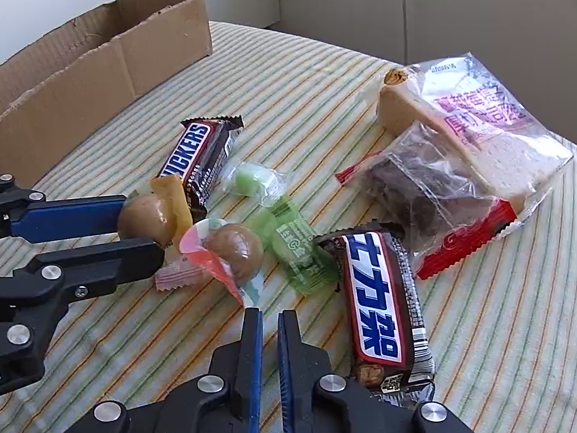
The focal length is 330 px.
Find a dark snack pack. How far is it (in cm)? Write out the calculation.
Pixel: (199, 155)
Edges: (172, 150), (221, 170)
Size in pixels = √((221 − 172)² + (170 − 150)²) = 53 px
True size ≈ 2.9 cm
Distance from the camera = focal length × true size / size in pixels = 330 × 2.9 / 53 = 18.1 cm
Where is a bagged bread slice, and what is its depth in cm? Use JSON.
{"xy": [510, 152], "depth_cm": 13.3}
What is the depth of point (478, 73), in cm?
16.4
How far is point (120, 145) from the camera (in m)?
0.211
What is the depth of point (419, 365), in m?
0.106
